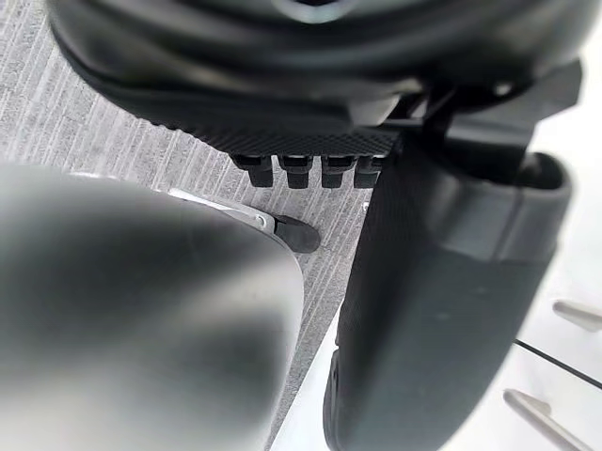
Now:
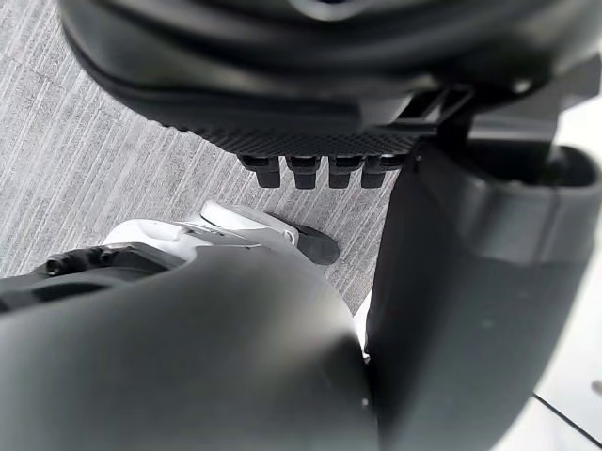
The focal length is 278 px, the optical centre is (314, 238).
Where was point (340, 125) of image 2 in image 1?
on the gripper
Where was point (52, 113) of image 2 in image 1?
[15, 123]
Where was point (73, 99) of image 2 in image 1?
[36, 107]
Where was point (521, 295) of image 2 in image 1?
moved
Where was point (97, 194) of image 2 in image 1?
hidden
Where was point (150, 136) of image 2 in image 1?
[117, 138]
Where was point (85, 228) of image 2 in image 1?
hidden
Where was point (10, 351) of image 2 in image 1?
out of view
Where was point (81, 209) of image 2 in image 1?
hidden
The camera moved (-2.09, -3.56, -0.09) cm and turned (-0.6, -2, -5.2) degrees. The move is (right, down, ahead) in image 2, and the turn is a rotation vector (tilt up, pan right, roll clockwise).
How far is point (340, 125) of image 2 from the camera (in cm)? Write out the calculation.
In image 1: it moves with the camera, so can't triangulate
Estimated depth ≈ 6.0 cm
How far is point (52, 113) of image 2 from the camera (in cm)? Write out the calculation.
In image 1: (15, 123)
Lens distortion: too large to triangulate
Estimated depth ≈ 60.1 cm
